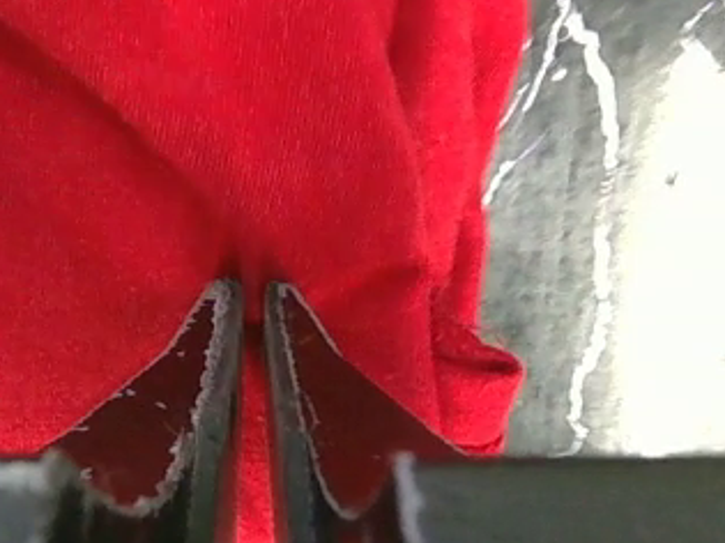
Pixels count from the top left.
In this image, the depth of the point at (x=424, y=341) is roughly 154 millimetres.
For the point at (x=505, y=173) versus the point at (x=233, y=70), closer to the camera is the point at (x=233, y=70).
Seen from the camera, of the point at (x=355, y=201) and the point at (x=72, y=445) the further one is the point at (x=355, y=201).
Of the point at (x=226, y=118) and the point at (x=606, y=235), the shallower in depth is the point at (x=226, y=118).
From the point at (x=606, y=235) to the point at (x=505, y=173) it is 24 millimetres.
